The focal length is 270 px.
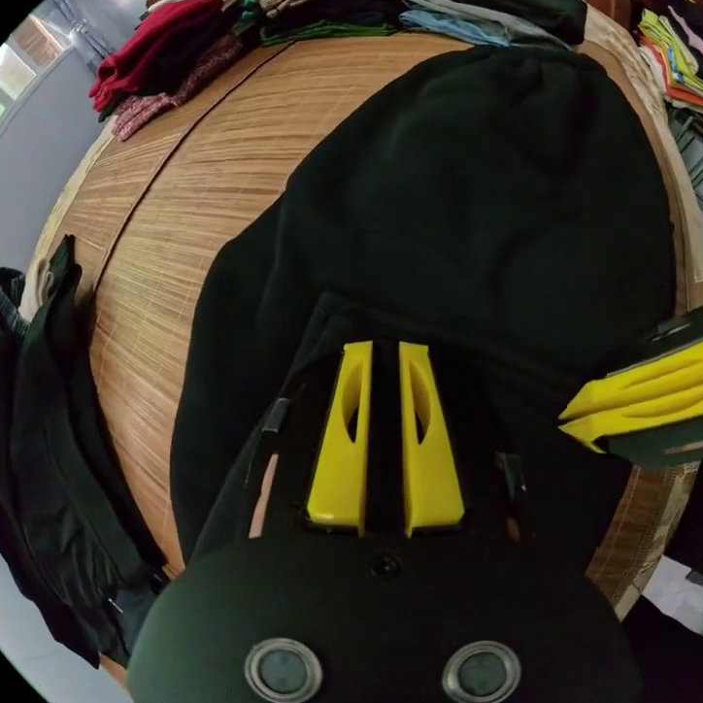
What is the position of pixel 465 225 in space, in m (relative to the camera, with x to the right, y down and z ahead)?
(0.073, -0.083, 0.159)

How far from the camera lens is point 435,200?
16.4cm

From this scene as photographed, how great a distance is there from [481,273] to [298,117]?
0.316 meters

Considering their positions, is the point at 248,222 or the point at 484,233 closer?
the point at 484,233

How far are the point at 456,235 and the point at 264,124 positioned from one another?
32.1 centimetres

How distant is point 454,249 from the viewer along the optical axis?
16.0 centimetres

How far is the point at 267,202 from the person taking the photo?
0.255m

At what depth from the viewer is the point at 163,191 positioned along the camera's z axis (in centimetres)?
31.4

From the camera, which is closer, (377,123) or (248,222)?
(377,123)

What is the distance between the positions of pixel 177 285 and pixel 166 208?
0.143 m

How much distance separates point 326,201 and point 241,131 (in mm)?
260

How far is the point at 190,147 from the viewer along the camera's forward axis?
322mm

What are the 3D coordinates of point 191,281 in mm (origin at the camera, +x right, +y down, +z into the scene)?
(-170, -73, 261)

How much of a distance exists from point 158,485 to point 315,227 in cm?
29.6

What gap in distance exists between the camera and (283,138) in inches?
10.64

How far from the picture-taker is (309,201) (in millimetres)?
193

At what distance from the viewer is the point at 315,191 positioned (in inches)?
7.56

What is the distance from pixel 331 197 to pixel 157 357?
236 millimetres

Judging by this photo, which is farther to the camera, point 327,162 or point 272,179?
point 272,179

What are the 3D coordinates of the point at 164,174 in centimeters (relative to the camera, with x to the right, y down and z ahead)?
(-30.2, -27.4, 32.5)

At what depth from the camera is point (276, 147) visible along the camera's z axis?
270 millimetres
